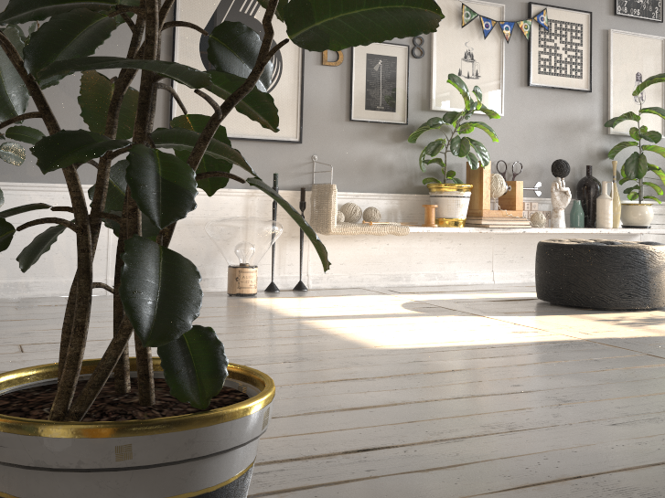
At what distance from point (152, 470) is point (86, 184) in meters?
3.83

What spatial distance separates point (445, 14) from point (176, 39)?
6.07ft

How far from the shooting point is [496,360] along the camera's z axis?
9.12ft

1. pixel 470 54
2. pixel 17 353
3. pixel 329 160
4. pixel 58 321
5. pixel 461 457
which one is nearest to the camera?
pixel 461 457

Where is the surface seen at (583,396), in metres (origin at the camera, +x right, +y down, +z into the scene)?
(0.70, 0.41, 2.28)

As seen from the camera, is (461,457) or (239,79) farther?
(461,457)

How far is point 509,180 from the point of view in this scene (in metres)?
5.61

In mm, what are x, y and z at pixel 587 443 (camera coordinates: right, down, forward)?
(567, 430, 1830)

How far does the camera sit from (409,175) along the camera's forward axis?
17.3 feet

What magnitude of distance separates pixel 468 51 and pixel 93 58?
193 inches

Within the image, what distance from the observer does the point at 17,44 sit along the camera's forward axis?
122 cm

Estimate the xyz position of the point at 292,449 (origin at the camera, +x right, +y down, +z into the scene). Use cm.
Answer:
(-8, 42, 177)

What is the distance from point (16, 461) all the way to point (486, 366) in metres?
1.99

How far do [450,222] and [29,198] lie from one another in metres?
2.46

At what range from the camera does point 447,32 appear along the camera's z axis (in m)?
5.31

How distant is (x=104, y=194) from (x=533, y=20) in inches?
202

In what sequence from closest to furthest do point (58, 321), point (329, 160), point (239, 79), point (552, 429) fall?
1. point (239, 79)
2. point (552, 429)
3. point (58, 321)
4. point (329, 160)

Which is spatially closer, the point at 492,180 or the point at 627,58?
the point at 492,180

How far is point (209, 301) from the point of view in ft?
14.0

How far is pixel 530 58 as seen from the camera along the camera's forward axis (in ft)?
18.4

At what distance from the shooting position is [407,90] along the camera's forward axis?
17.1 ft

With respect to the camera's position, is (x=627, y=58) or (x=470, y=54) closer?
(x=470, y=54)

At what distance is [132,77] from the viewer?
101 centimetres
